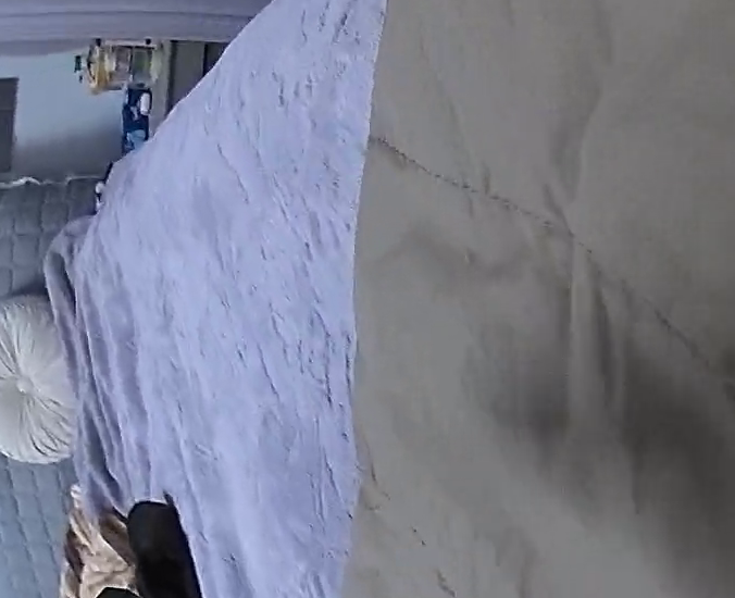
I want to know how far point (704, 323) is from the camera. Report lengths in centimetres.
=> approximately 8.4 cm
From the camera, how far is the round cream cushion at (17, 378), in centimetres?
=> approximately 137.7 cm
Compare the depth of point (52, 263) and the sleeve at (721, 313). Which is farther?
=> point (52, 263)
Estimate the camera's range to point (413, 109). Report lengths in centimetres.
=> approximately 14.9 cm
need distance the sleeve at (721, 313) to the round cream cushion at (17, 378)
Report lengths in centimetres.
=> approximately 155.8 cm
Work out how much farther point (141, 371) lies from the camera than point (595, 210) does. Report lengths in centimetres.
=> approximately 71.6 cm
